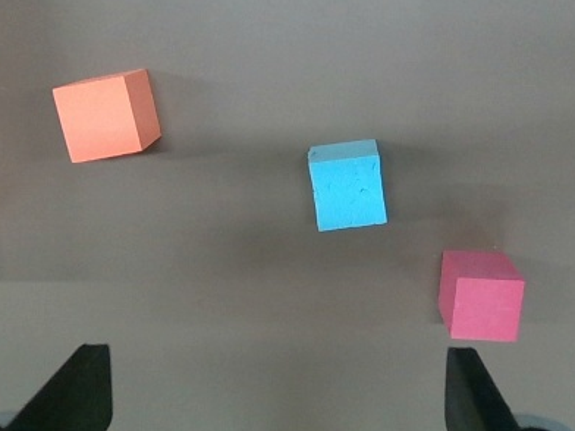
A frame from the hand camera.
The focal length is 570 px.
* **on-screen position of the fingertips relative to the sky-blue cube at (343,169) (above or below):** Below
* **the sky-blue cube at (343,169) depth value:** 0.460 metres
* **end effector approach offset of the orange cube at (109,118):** 0.294 metres
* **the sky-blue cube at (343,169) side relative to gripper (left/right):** Right
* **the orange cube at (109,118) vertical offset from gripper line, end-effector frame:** 0.059 metres up
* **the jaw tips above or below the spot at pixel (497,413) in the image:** Above
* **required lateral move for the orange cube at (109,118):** Left
